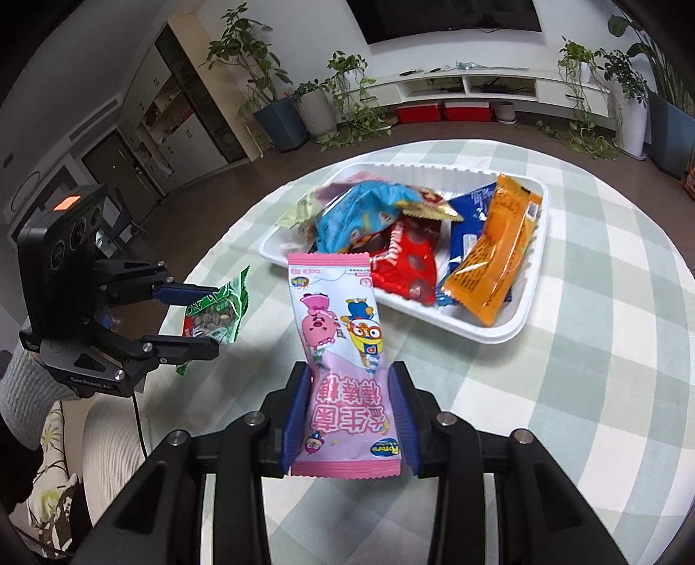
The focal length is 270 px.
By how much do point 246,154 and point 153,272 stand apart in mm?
3104

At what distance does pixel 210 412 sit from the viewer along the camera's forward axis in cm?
21.7

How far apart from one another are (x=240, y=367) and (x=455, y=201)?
0.25 meters

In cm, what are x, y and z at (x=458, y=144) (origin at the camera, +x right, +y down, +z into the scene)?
(18.6, -26.9, 36.3)

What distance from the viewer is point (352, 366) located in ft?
0.37

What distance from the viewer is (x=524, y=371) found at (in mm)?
138

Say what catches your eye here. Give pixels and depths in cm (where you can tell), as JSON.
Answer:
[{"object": "low TV shelf", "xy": [478, 87]}, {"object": "pink cartoon snack packet", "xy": [339, 348], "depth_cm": 11.6}, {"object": "green bag", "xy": [217, 313], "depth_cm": 17.6}]

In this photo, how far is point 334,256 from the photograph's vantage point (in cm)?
15.8

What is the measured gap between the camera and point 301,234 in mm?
294

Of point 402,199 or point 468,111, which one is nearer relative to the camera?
point 402,199

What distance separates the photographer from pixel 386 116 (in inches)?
67.61

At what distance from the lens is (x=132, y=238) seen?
3362mm

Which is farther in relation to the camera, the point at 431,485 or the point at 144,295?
the point at 144,295

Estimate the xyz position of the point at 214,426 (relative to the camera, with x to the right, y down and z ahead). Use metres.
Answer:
(-0.125, 0.115, 0.206)

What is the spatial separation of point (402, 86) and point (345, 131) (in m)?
0.65

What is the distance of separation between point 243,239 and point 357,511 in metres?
0.39

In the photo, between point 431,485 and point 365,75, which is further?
point 365,75

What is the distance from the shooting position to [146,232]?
3121 mm
